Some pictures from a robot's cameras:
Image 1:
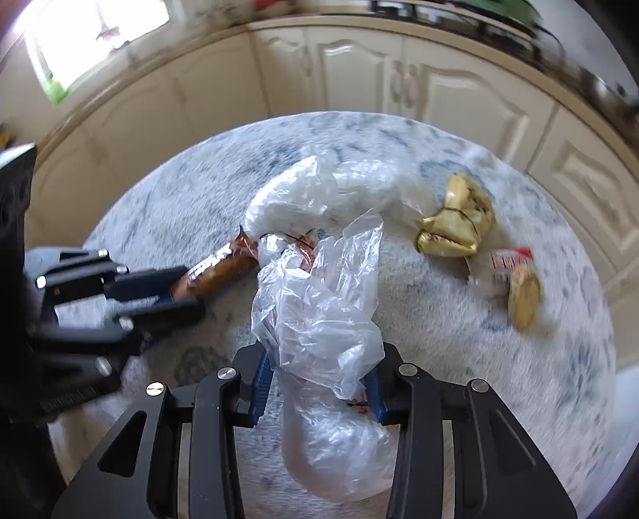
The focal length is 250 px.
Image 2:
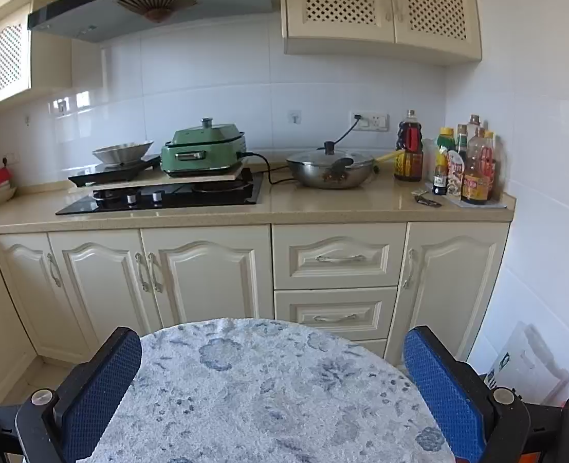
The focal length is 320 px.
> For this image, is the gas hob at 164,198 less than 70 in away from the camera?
yes
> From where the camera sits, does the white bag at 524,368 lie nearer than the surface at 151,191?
yes
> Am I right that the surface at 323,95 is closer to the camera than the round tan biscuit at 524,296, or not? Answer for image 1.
no
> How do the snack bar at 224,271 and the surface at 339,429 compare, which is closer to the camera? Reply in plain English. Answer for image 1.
The surface at 339,429 is closer.
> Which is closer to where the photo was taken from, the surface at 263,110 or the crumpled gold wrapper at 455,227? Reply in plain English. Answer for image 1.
The crumpled gold wrapper at 455,227 is the nearer one.
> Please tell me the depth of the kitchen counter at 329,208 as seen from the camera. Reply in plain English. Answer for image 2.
It's about 35.6 in away.
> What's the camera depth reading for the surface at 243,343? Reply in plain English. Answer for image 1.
It's roughly 5.1 in from the lens.
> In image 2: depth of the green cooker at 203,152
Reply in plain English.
35.8 in from the camera.
